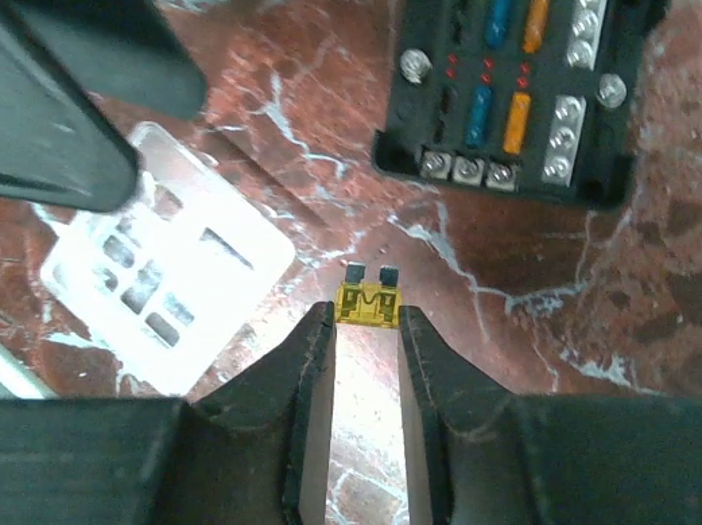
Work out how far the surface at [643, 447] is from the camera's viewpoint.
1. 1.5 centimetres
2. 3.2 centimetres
2. 3.2 centimetres
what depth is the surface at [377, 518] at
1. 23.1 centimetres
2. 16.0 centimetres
1. 23.1 centimetres
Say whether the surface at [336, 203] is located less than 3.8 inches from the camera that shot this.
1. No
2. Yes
1. No
